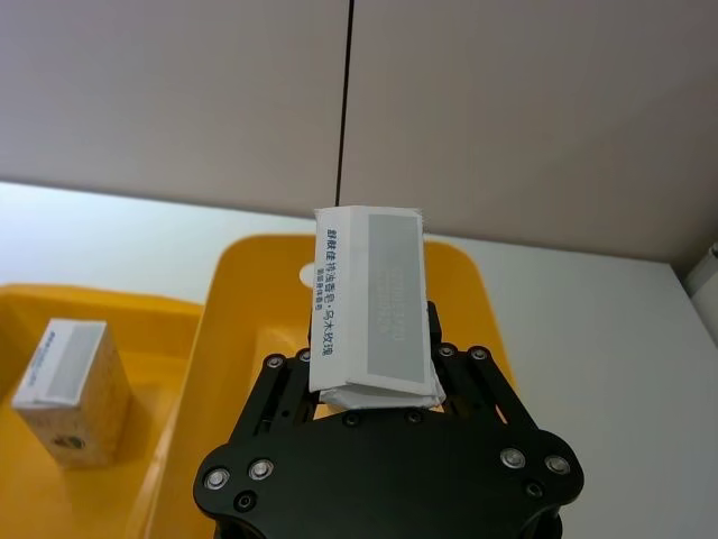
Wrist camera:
[request] Tell me by how much the surface at [597, 293] is farther from the camera than the surface at [551, 104].
[reply] 12.9 centimetres
[request] Looking at this photo, is the surface at [473, 206] farther from the camera than the surface at [269, 420]? (yes/no)
[reply] yes
[request] Compared with the surface at [552, 491], is the surface at [75, 79] farther from the camera? (yes/no)
[reply] yes
